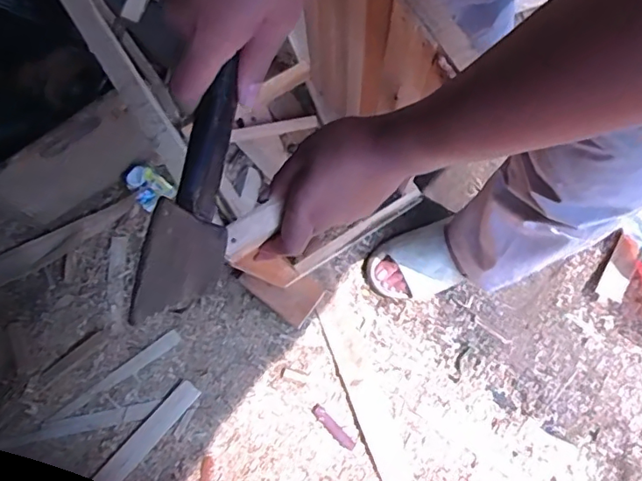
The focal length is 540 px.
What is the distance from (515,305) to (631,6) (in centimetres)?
88.8

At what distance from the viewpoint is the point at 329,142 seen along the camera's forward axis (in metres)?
0.441

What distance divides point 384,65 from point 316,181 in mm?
264

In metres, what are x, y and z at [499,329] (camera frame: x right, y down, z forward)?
(0.360, 0.179, 1.096)

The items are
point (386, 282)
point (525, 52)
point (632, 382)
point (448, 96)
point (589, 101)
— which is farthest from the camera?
point (632, 382)

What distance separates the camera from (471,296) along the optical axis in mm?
1101

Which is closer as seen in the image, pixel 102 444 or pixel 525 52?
pixel 525 52

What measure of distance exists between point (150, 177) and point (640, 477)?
3.845ft

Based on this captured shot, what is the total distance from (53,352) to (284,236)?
0.675 metres

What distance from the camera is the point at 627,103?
286mm

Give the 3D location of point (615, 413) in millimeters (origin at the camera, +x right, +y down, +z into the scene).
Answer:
(624, 366, 1152)

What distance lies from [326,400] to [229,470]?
0.203 metres

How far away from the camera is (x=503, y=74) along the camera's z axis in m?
0.354

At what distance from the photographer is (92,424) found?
926mm

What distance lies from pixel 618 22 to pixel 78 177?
925mm

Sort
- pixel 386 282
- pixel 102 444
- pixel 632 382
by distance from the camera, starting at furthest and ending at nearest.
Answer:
pixel 632 382, pixel 386 282, pixel 102 444

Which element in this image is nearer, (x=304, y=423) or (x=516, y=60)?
(x=516, y=60)

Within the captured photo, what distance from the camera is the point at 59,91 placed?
888mm

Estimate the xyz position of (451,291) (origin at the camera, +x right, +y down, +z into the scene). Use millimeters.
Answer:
(262, 103, 1092)

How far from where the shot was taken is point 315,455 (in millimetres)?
966

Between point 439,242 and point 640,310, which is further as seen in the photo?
point 640,310

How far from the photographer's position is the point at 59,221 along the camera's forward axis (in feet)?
3.324

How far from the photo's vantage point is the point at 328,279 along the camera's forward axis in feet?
3.367
